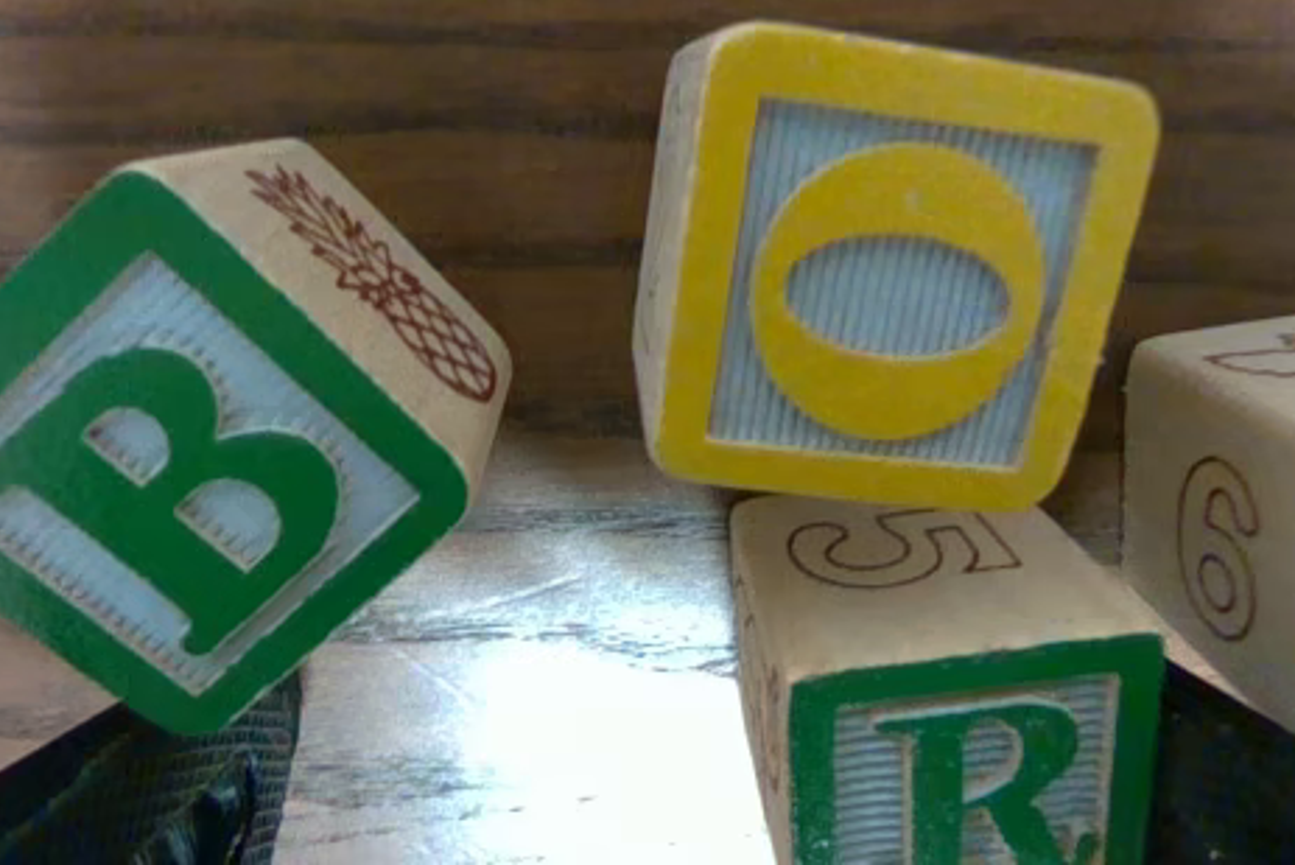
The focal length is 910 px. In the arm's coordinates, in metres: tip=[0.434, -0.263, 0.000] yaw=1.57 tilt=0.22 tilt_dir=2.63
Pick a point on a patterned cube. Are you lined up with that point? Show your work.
Patterned cube: at (949, 650)
Spot straight below the gripper: (658, 657)
Offset right in the image ≈ 0.018 m
Offset up in the image ≈ 0.020 m
Image right, in the arm's axes = (cos(yaw), sin(yaw)) = (cos(1.57), sin(1.57)) = (0.001, 1.000)
Image up, in the arm's axes = (-sin(yaw), cos(yaw)) = (-1.000, 0.001)
Move = offset right · image right + offset up · image up = 0.018 · (0.001, 1.000) + 0.020 · (-1.000, 0.001) = (-0.020, 0.018) m
Target = tip + move = (0.434, -0.263) + (-0.020, 0.018) = (0.414, -0.245) m
Length of the move = √((-0.020)² + 0.018²) = 0.027 m
Lined up (within 0.02 m)? 0.027 ≥ 0.02, so no
